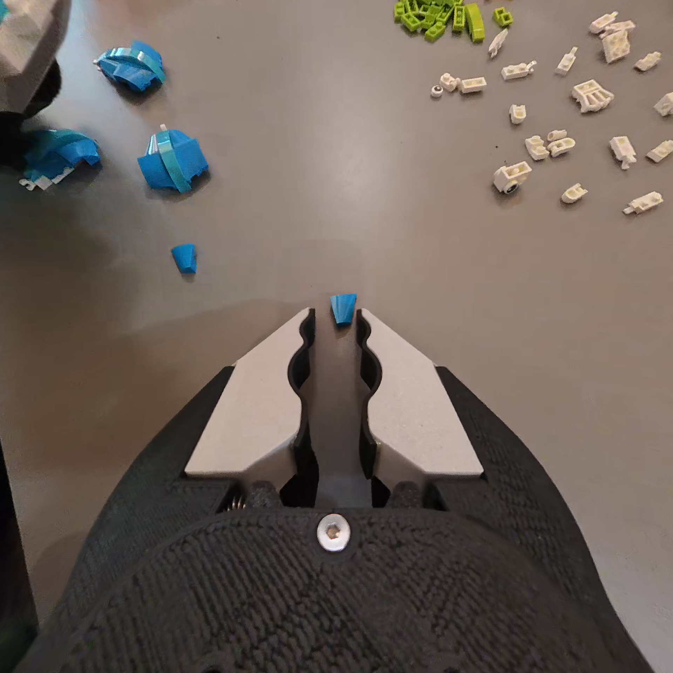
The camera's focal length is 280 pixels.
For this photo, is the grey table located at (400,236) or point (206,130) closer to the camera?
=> The grey table located at (400,236) is in front.
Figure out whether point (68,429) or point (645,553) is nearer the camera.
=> The closer one is point (645,553).
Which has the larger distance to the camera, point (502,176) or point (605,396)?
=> Point (502,176), it's more distant.
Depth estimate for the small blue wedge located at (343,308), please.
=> Close to 6.0 inches.
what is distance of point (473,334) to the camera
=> Roughly 6.0 inches from the viewpoint.
